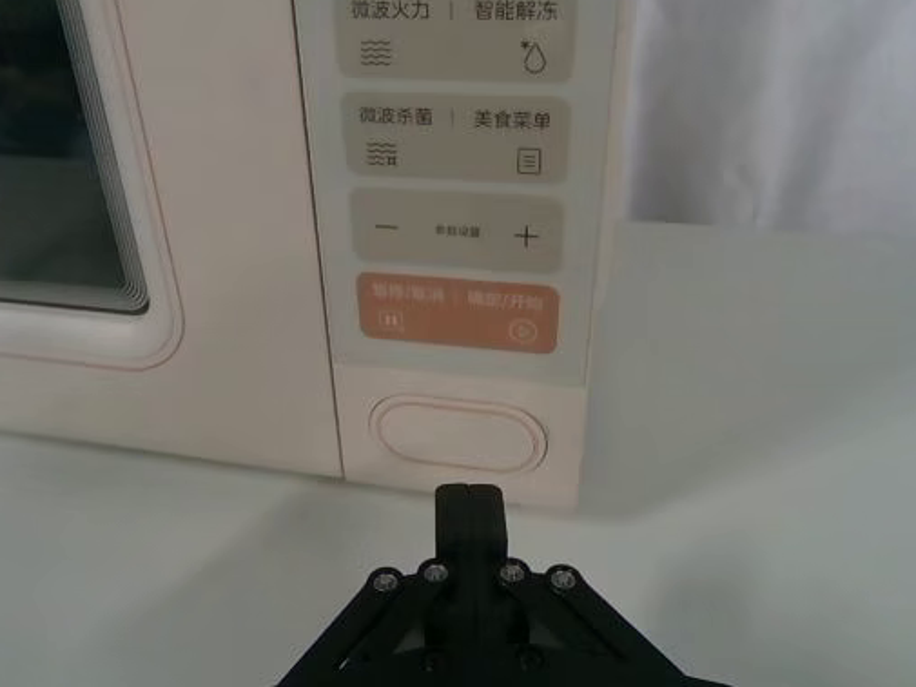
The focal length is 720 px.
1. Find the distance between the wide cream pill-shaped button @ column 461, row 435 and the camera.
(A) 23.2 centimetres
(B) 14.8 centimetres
(A)
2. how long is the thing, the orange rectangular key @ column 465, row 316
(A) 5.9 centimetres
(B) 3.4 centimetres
(A)
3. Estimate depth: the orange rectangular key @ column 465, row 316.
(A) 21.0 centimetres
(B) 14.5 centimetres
(A)
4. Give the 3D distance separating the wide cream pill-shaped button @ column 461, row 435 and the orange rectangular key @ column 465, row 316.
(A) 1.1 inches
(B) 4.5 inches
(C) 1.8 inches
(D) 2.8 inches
(C)
